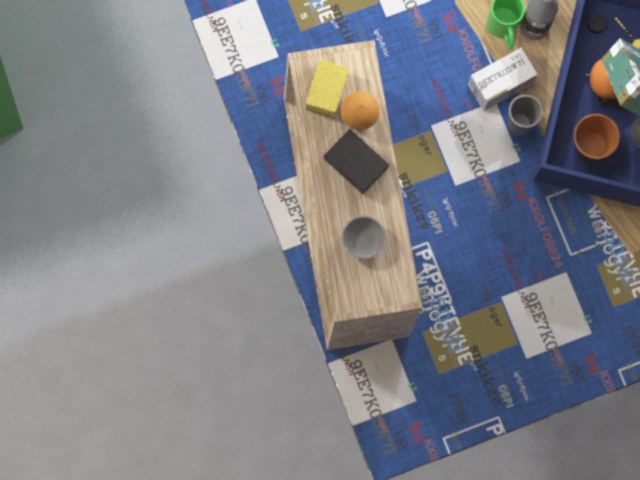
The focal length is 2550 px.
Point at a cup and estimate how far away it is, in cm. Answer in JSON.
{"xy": [524, 114], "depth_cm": 504.8}
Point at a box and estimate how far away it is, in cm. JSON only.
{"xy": [356, 161], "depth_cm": 464.9}
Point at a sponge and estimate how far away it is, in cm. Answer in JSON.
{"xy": [326, 88], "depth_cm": 466.8}
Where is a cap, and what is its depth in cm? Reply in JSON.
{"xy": [596, 24], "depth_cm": 507.1}
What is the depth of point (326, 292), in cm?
495.6
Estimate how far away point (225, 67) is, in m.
5.050
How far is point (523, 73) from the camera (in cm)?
499.6
